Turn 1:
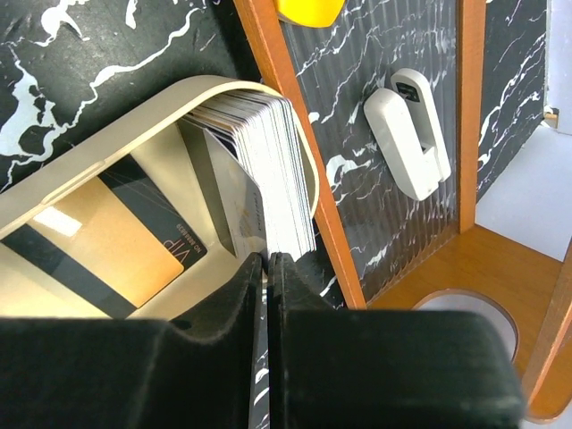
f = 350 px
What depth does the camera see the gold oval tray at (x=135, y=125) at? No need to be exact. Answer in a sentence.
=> The depth at the gold oval tray at (x=135, y=125) is 14 centimeters.
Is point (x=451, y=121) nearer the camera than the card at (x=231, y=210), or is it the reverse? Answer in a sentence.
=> In this photo, of point (x=451, y=121) and the card at (x=231, y=210), the one closer to the camera is the card at (x=231, y=210).
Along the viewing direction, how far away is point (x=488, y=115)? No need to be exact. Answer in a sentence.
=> The depth of point (x=488, y=115) is 37 centimeters.
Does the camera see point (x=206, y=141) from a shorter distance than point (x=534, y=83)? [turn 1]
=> Yes
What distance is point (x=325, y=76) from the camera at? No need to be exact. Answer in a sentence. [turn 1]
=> Seen from the camera, point (x=325, y=76) lies at a depth of 22 centimeters.
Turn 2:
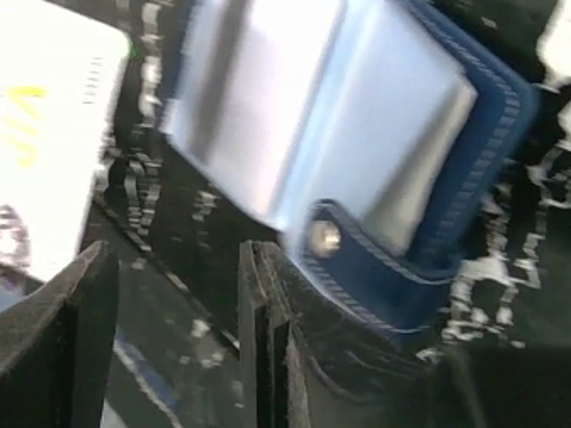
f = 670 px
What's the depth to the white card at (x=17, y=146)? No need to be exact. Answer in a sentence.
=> Seen from the camera, the white card at (x=17, y=146) lies at a depth of 18 centimeters.
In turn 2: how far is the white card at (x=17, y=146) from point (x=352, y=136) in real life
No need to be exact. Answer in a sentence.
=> distance from point (x=352, y=136) to the white card at (x=17, y=146) is roughly 10 centimeters
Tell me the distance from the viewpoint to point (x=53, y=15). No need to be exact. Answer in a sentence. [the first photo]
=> The image puts point (x=53, y=15) at a depth of 13 centimeters.
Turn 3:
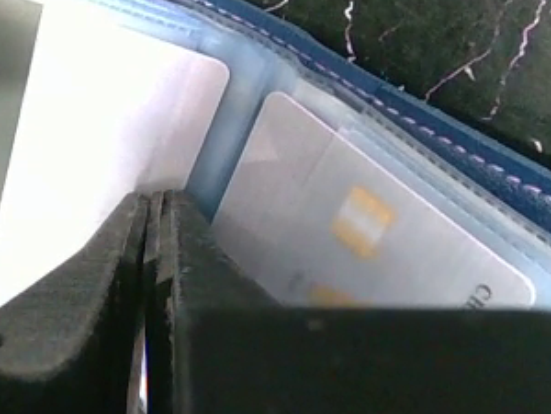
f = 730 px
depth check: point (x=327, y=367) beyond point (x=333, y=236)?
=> No
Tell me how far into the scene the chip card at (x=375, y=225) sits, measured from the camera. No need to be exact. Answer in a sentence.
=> The camera's distance to the chip card at (x=375, y=225) comes out to 12 centimeters.
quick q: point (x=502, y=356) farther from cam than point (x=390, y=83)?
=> No
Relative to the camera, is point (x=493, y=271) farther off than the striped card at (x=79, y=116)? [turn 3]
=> No
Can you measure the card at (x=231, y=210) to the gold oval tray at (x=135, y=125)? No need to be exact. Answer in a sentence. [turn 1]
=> The 3D distance between the card at (x=231, y=210) and the gold oval tray at (x=135, y=125) comes to 6 centimeters.
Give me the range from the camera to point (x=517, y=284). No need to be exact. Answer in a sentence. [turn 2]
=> Measured from the camera, point (x=517, y=284) is 20 centimeters away.
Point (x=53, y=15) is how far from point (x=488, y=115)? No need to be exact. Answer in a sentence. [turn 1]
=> Taking depth into account, point (x=488, y=115) and point (x=53, y=15) are 38 centimeters apart.
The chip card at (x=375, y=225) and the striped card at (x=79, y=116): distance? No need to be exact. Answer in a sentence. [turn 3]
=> The straight-line distance between the chip card at (x=375, y=225) and the striped card at (x=79, y=116) is 6 centimeters.
